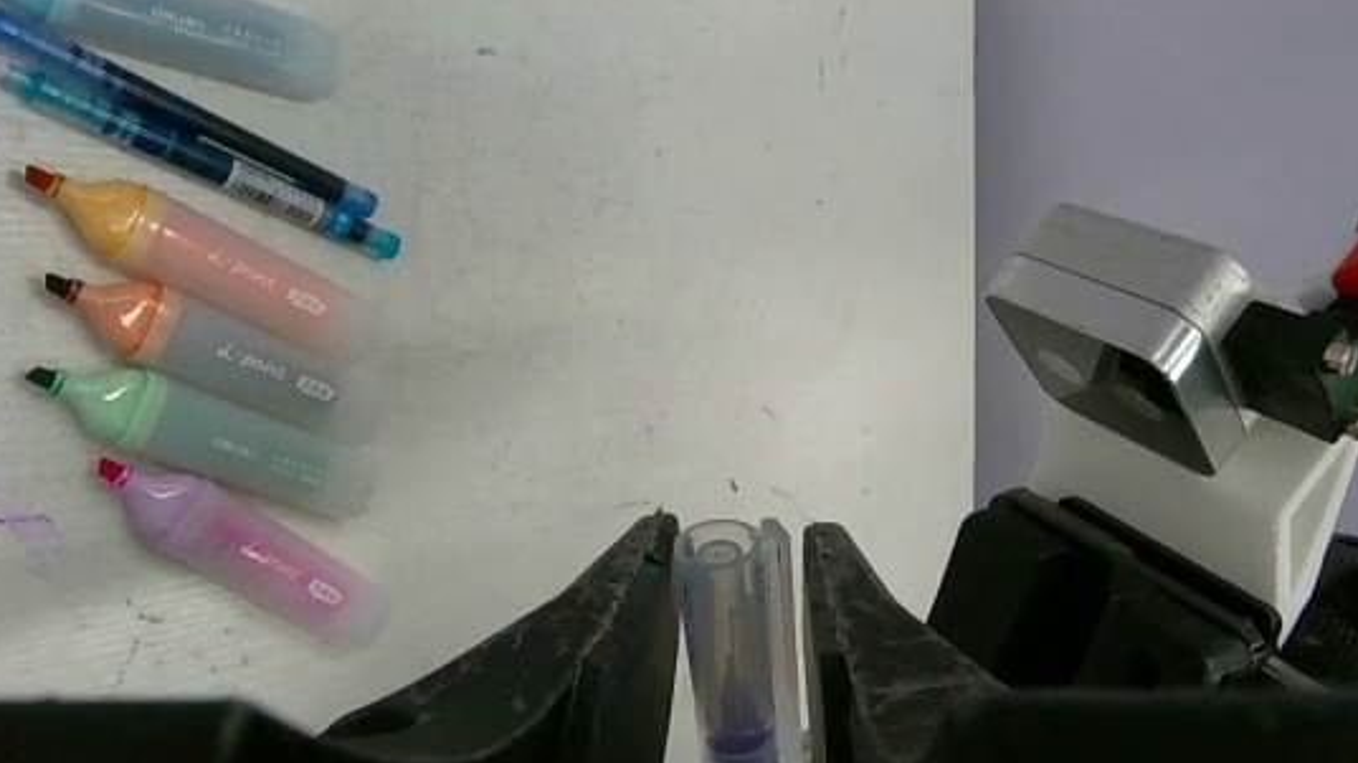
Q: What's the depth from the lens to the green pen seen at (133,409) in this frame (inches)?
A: 10.8
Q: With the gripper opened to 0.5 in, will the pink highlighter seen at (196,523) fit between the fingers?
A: no
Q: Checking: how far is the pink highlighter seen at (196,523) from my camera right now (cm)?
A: 28.8
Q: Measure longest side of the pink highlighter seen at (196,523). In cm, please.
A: 10.2
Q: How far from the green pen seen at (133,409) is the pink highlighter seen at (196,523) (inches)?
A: 1.5
